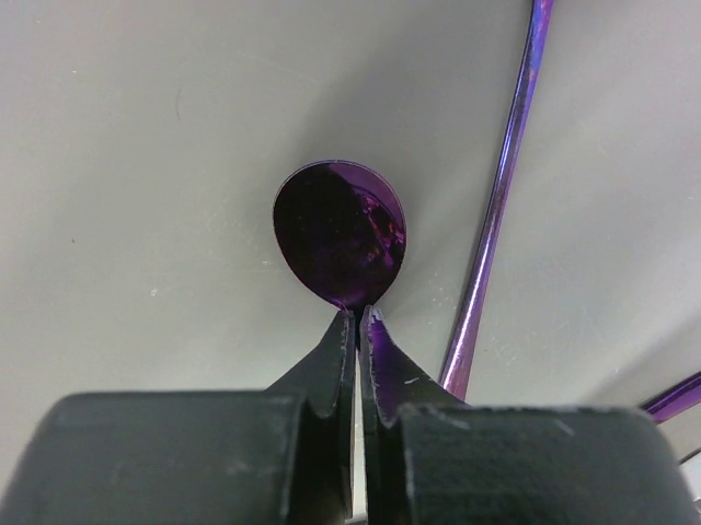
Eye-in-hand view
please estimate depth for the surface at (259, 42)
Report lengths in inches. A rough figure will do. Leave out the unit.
5
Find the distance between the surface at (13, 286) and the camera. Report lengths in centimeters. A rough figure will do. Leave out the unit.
14
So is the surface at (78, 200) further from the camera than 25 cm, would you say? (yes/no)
No
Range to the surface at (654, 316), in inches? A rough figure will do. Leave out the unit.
6
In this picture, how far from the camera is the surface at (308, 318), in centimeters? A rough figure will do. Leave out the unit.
15
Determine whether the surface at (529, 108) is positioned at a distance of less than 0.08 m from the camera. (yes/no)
No
